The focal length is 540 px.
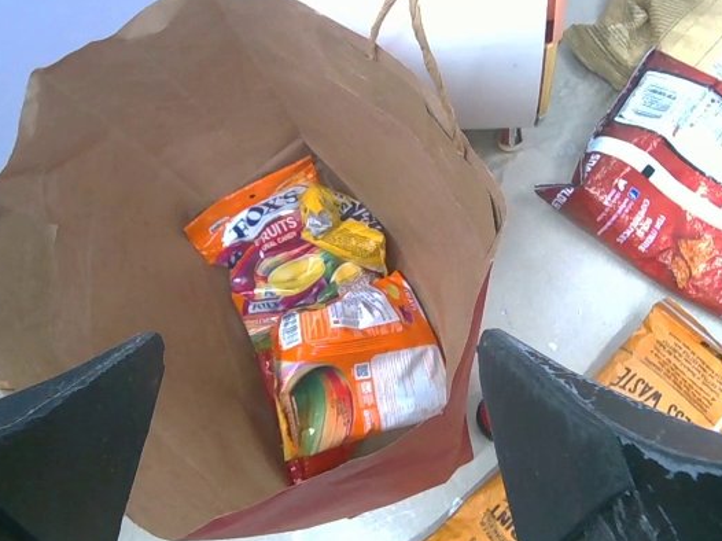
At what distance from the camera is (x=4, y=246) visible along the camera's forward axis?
28.5 centimetres

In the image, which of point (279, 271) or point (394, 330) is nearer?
point (394, 330)

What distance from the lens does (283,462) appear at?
1.294 feet

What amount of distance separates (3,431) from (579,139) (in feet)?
1.686

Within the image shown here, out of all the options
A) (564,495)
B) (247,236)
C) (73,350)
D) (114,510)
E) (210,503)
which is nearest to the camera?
(564,495)

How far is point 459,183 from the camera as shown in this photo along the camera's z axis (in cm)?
26.6

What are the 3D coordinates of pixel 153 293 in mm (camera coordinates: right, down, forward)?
(-158, 17, 402)

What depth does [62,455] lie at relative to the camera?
0.094 meters

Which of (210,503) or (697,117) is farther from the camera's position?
(697,117)

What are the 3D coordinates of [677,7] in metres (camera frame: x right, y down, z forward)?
(0.286, -0.238, 0.476)

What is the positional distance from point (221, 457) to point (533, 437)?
0.894 ft

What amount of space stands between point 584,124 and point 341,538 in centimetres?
42.5

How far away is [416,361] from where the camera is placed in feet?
1.318

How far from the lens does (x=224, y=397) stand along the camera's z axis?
1.337 ft

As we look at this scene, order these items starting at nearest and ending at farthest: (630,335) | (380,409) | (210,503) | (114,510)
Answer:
(114,510) → (210,503) → (380,409) → (630,335)

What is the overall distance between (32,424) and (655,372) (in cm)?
42.0

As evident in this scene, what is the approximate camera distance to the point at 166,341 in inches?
15.40

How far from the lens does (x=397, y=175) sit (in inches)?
14.12

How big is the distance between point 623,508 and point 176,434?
29.6 cm

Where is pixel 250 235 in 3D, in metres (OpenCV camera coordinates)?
(-0.100, -0.032, 0.482)

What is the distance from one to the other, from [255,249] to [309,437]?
0.580 ft

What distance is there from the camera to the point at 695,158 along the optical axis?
433 millimetres

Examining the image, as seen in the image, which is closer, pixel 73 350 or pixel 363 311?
pixel 73 350
